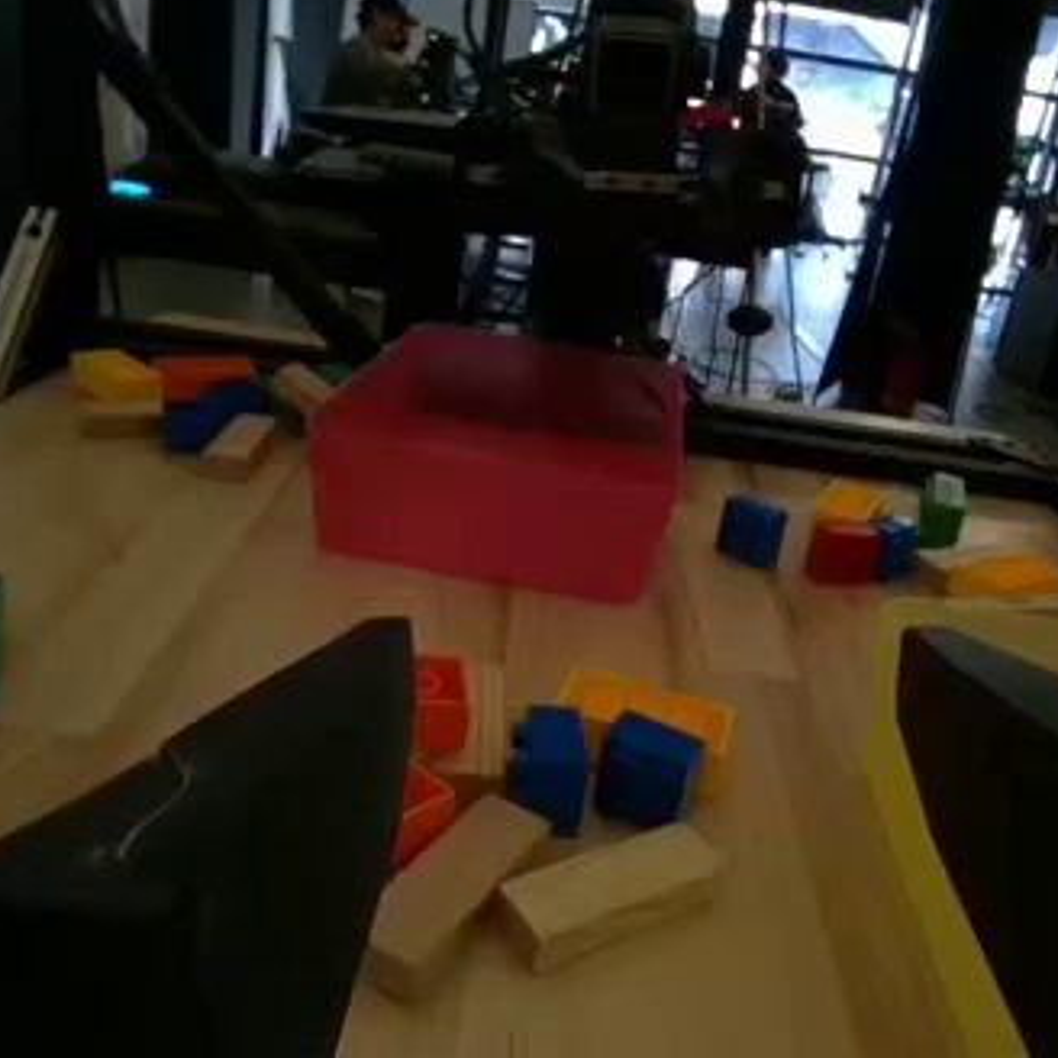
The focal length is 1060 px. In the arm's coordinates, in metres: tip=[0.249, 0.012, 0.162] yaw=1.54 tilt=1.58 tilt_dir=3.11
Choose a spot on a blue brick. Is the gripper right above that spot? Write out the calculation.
Blue brick: at (656, 753)
Spot straight below the gripper: below the image
Offset right in the image ≈ 0.039 m
Offset up in the image ≈ 0.204 m
Image right, in the arm's axes = (cos(yaw), sin(yaw)) = (cos(1.54), sin(1.54)) = (0.031, 1.000)
Image up, in the arm's axes = (-sin(yaw), cos(yaw)) = (-1.000, 0.031)
Move = offset right × image right + offset up × image up = 0.039 × (0.031, 1.000) + 0.204 × (-1.000, 0.031) = (-0.203, 0.045) m
New position = tip + move = (0.249, 0.012) + (-0.203, 0.045) = (0.046, 0.057) m
Length of the move = √((-0.203)² + 0.045²) = 0.208 m
Lined up (within 0.02 m)? 0.208 ≥ 0.02, so no
